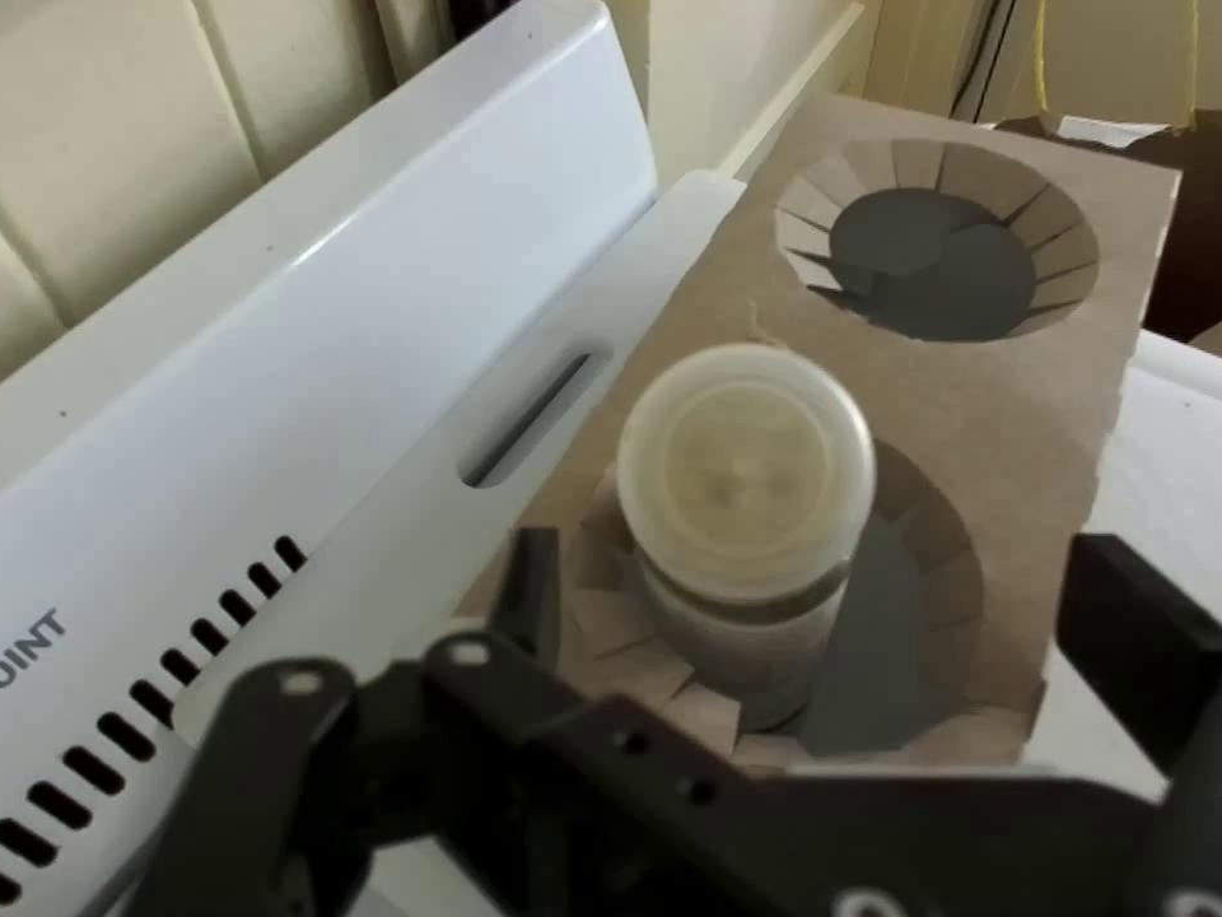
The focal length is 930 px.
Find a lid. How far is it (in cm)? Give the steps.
Location: (745, 443)
Endpoints: (679, 361), (811, 582)
Size in pixels = √((811 - 679)² + (582 - 361)²) = 257 px
Physical size ≈ 4.5 cm
Depth = focal length · physical size / size in pixels = 930 · 4.5 / 257 = 16.3 cm
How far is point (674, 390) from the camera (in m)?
0.17
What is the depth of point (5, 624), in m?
0.23
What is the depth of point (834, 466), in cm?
16.2
